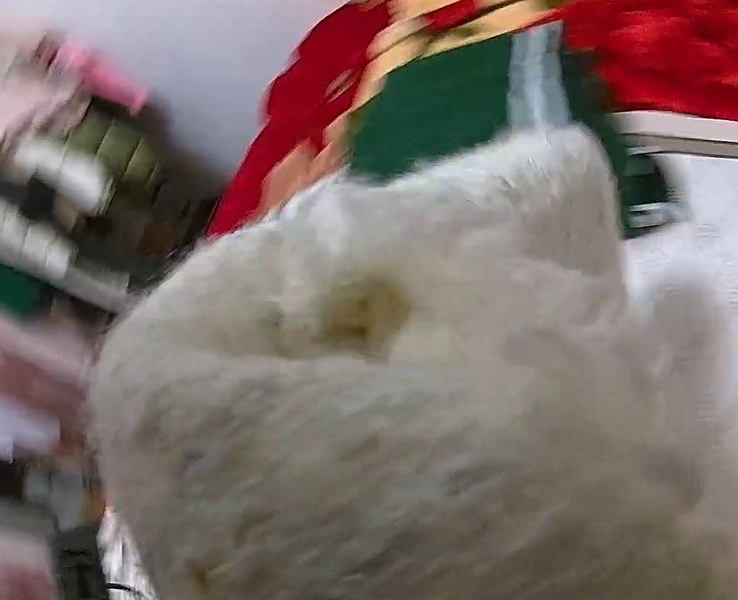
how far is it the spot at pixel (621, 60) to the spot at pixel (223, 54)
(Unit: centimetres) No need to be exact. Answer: 129 centimetres.
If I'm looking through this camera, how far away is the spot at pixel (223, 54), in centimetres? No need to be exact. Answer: 131 centimetres.
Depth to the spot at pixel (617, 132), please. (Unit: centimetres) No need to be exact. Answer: 32 centimetres.
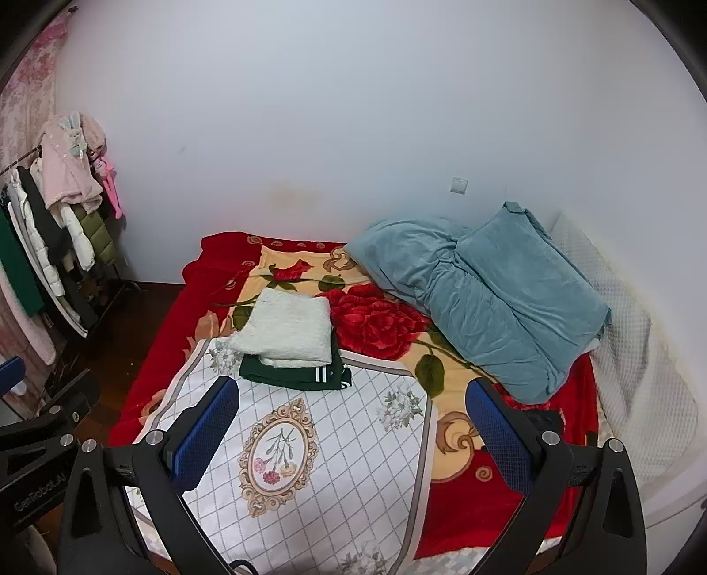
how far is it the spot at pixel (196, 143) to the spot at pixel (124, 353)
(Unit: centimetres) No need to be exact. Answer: 129 centimetres.
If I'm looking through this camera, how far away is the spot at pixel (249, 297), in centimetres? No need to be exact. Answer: 107 centimetres.
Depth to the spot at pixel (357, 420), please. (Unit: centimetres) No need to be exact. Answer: 76 centimetres.
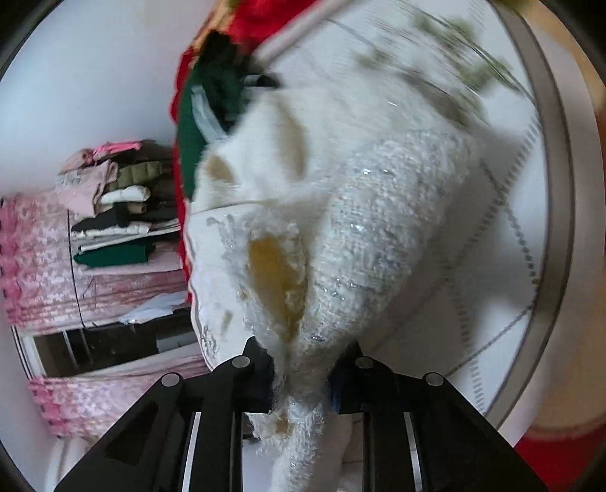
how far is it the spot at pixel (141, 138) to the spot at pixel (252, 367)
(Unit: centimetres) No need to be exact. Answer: 184 centimetres.
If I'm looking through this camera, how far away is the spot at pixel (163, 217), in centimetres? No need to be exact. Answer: 135 centimetres.
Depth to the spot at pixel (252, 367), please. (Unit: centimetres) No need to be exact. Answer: 7 centimetres.
